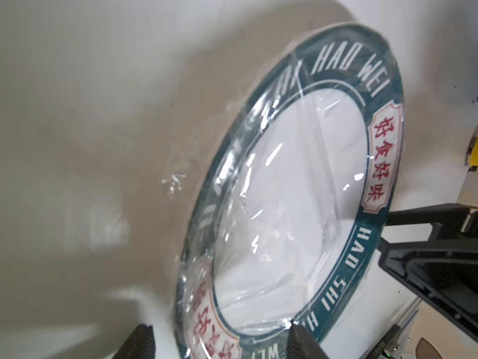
For alignment with the plastic wrap @ (296, 193), is a rightward move of the end effector required? Return a boolean. Answer: true
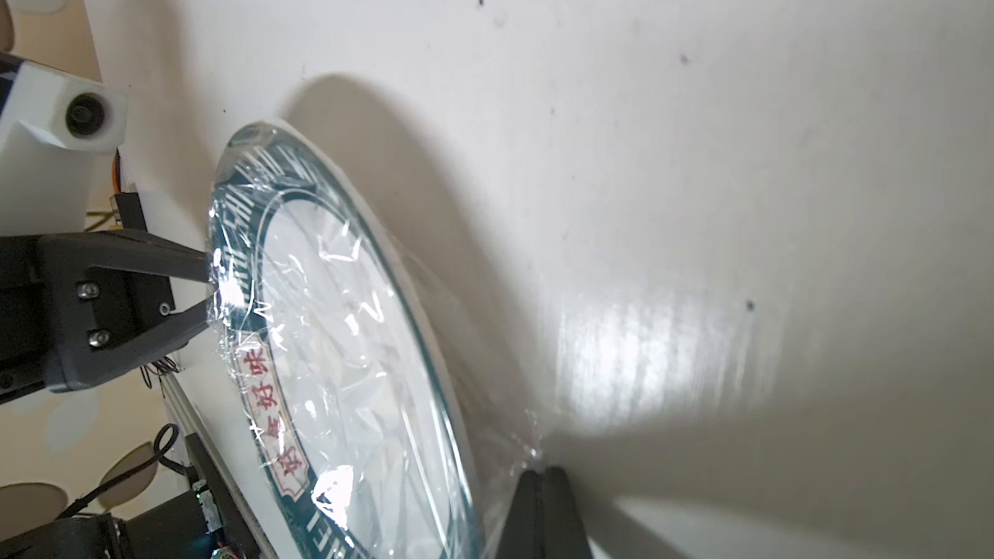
For alignment with the plastic wrap @ (333, 358), is a rightward move of the end effector required? Return a boolean. Answer: false
